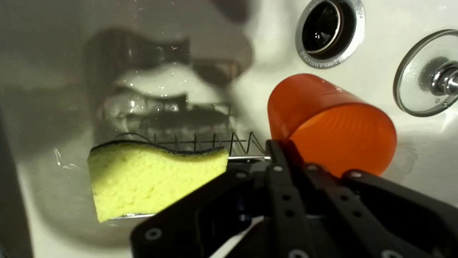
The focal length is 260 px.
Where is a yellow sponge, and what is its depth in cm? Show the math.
Position in the image: (144, 176)
Edge pixels: (91, 184), (226, 162)
Apparent size = sqrt((226 - 91)^2 + (184 - 162)^2) = 137 px
Physical size ≈ 11.4 cm
Distance = focal length * physical size / apparent size = 260 * 11.4 / 137 = 21.6 cm
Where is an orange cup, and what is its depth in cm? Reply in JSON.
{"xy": [339, 130], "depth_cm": 20.0}
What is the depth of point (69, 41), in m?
0.302
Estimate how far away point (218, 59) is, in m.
0.363
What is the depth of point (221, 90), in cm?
38.3
